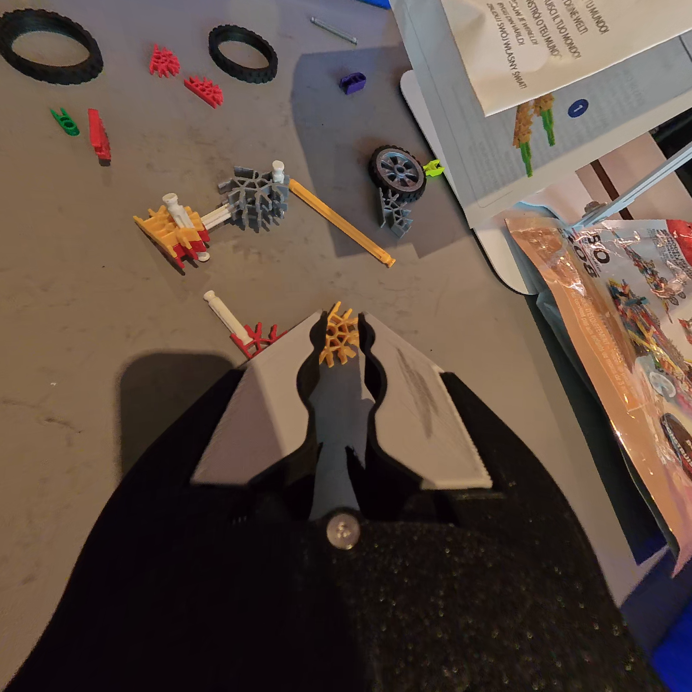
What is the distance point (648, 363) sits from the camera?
0.225 metres

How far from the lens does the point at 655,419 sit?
0.193 m

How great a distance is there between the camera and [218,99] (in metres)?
0.184

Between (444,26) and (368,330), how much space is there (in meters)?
0.174

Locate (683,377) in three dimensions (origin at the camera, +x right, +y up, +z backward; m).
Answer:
(0.276, -0.026, -0.238)

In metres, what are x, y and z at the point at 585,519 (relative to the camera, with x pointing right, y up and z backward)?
(0.147, -0.106, -0.178)

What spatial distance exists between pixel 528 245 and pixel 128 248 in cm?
26.1

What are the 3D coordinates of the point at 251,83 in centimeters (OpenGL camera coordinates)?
(-6.5, 18.1, -20.1)

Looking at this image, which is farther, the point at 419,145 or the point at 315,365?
the point at 419,145

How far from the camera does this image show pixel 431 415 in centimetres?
8.0

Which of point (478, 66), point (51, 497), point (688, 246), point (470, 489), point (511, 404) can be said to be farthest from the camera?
point (688, 246)

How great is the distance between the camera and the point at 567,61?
80 millimetres

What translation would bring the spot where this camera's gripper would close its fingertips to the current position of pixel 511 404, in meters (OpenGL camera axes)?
(0.106, -0.053, -0.035)

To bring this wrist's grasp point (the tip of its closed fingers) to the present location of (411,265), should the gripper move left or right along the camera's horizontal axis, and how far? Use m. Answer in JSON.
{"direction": "right", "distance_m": 0.044}

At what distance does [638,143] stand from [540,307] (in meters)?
0.356

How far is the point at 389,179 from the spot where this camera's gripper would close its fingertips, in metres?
0.127

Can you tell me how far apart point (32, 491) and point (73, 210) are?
125 mm

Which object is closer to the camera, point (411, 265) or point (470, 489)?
point (470, 489)

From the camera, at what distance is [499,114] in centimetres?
14.6

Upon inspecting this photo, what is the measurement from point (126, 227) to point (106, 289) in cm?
3.5

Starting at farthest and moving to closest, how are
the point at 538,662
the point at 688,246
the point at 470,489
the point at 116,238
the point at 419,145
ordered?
the point at 688,246 > the point at 419,145 > the point at 116,238 > the point at 470,489 > the point at 538,662

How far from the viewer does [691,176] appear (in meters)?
0.916

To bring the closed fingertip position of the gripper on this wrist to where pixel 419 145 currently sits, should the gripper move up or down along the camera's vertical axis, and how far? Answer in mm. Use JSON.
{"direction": "up", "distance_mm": 149}

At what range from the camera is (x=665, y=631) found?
17.2 centimetres

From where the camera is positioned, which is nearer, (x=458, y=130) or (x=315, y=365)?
(x=315, y=365)

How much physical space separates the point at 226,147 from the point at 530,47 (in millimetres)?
163

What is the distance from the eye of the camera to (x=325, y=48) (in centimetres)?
23.6
